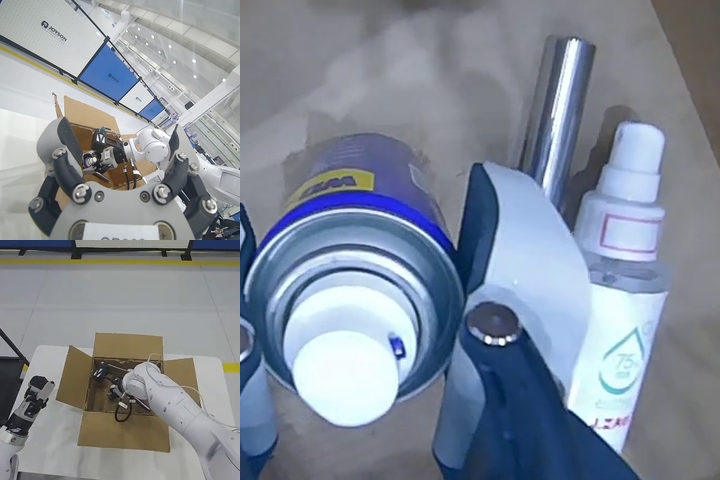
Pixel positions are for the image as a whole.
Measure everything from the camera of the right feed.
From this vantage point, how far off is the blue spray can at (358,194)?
3.9 inches

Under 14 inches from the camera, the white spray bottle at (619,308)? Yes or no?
yes

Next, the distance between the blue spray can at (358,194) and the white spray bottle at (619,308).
4.6 inches

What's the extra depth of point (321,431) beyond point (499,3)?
2.0 inches

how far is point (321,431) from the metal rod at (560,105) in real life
6.6 inches

